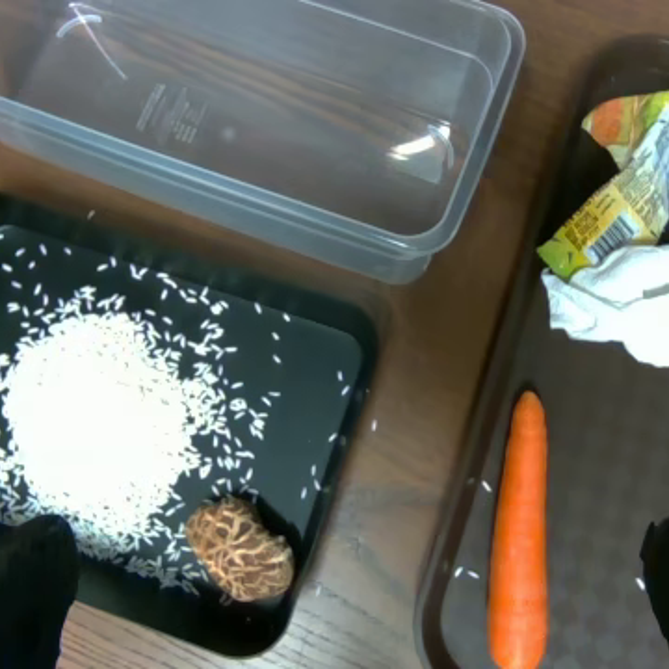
From the camera's view, which side of the gripper is the orange carrot not on, left or right?
left
If a person described the orange carrot as being to the left of the white tissue here, did they get it right?
yes
If someone blew on the white tissue from the side facing away from the middle of the photo, which way would it drift in the image, left or right?
left
If detections are sorted by top-left-origin y in descending order, which comes first, the white tissue or the orange carrot?
the orange carrot
If pixels are streamed from the bottom row upward, does the orange carrot arrive before the white tissue?
yes
